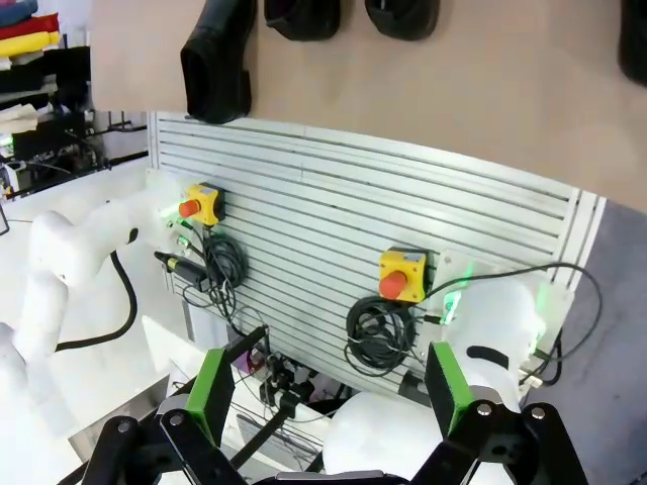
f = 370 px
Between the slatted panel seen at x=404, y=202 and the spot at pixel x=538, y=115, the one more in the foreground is the spot at pixel x=538, y=115.
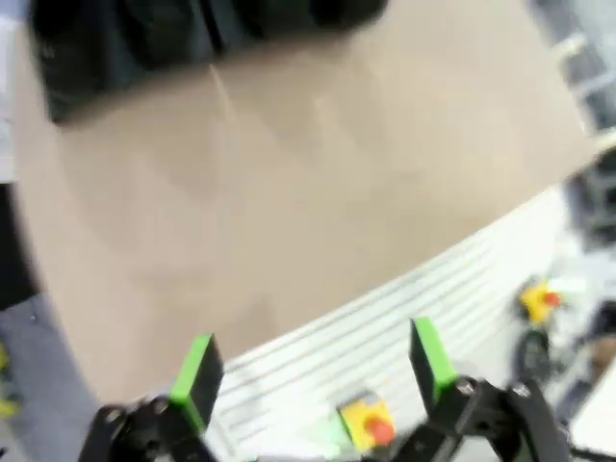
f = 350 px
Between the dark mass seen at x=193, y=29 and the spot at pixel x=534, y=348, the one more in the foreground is the dark mass seen at x=193, y=29.
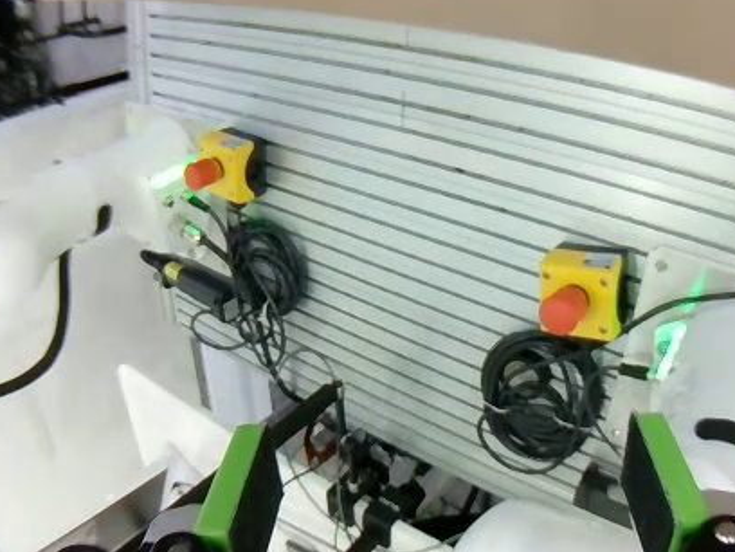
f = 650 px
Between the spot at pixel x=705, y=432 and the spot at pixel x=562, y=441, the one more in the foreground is the spot at pixel x=705, y=432.
